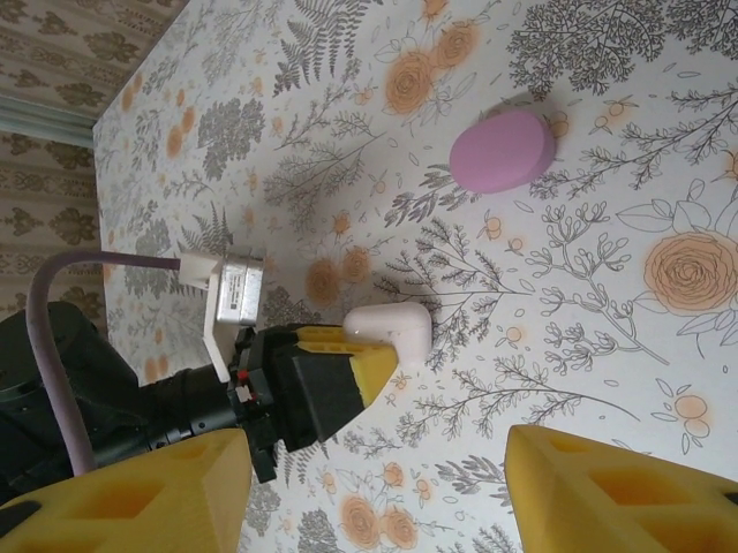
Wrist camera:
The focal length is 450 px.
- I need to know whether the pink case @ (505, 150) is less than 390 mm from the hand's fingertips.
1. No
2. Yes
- 2. Yes
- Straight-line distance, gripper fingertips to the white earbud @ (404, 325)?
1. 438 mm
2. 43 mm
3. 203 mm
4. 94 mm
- 3. 203 mm
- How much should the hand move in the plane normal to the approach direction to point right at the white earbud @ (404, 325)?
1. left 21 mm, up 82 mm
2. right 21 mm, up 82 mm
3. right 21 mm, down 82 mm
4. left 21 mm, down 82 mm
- 3. right 21 mm, down 82 mm
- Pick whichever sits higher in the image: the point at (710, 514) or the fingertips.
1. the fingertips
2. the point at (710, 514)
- 1. the fingertips
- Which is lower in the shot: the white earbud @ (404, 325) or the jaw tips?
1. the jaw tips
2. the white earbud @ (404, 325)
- 1. the jaw tips
